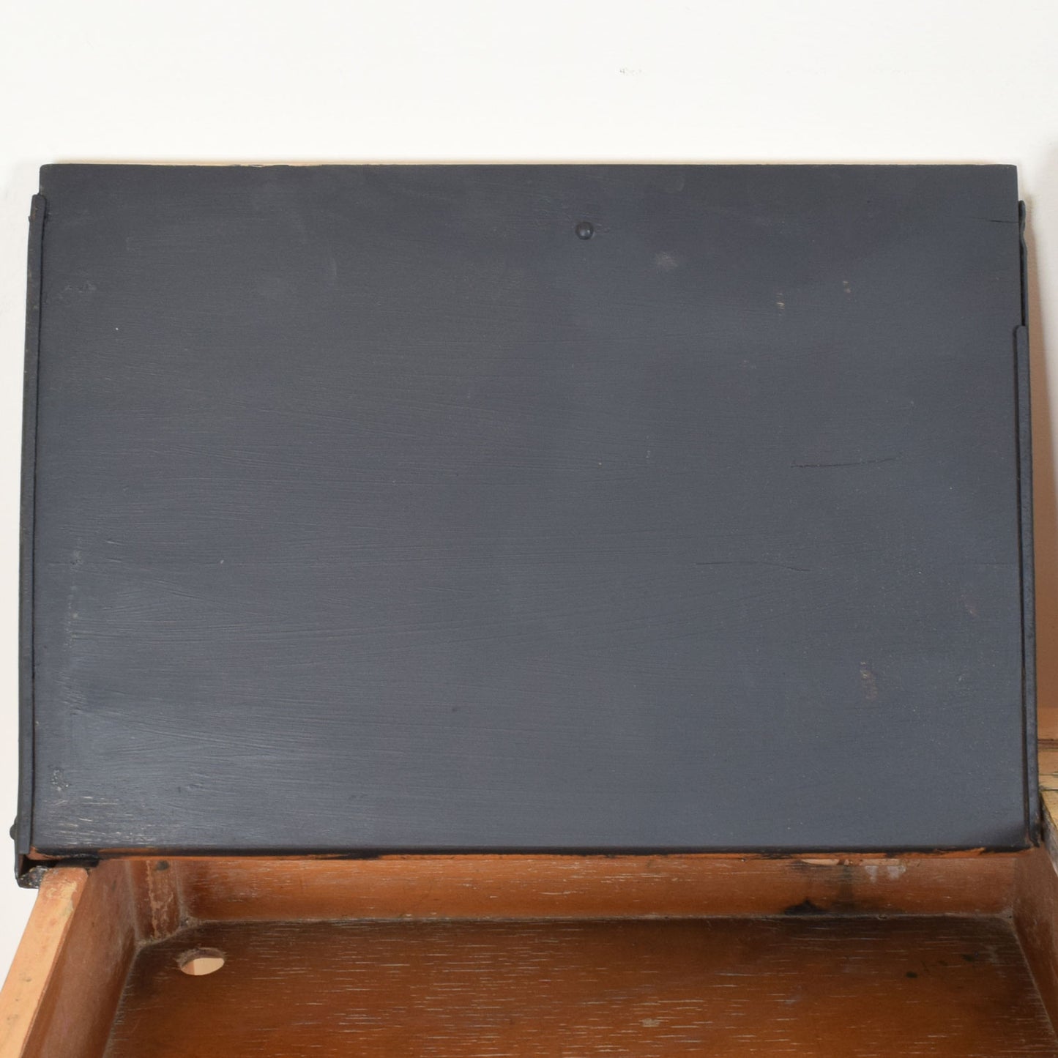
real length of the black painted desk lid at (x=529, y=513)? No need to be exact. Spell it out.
Fifty-eight centimetres.
